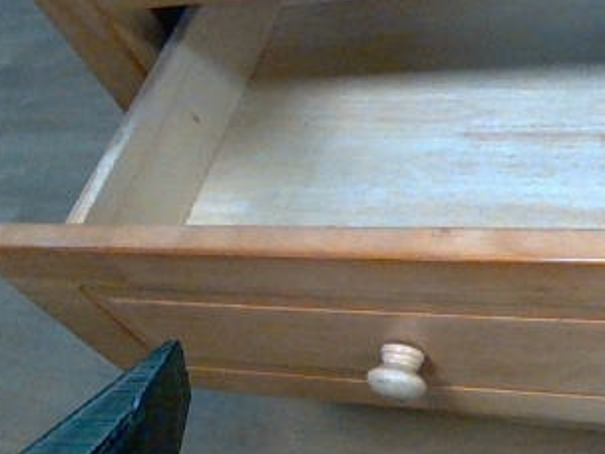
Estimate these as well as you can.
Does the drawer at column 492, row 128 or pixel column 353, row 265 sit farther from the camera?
The drawer at column 492, row 128
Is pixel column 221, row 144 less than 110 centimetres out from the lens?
Yes
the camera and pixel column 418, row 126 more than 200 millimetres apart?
Yes
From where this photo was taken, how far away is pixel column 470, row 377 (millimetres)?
344 millimetres
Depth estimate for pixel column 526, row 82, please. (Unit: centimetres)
45.6 centimetres
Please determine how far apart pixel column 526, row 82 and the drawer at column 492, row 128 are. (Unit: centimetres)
3.9 centimetres
